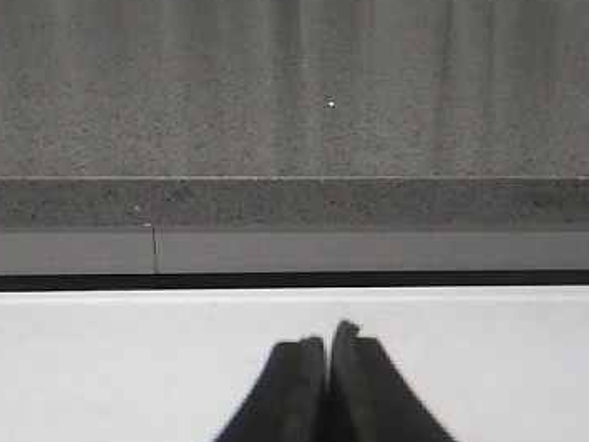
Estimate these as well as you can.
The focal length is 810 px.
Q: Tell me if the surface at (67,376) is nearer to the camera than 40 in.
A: Yes
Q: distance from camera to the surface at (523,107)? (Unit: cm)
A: 71.9 cm
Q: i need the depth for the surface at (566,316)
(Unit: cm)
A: 59.6 cm
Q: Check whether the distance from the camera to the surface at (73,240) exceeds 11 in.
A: Yes
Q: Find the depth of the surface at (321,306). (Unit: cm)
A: 60.9 cm
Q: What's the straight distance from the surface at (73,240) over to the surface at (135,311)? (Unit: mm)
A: 71 mm
